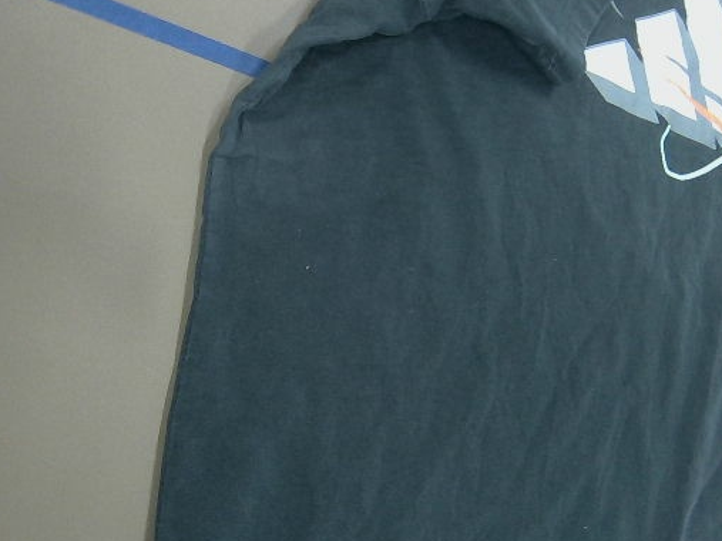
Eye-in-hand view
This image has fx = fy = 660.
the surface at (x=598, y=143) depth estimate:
15 inches
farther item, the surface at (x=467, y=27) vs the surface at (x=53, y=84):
the surface at (x=467, y=27)
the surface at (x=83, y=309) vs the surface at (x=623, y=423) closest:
the surface at (x=83, y=309)
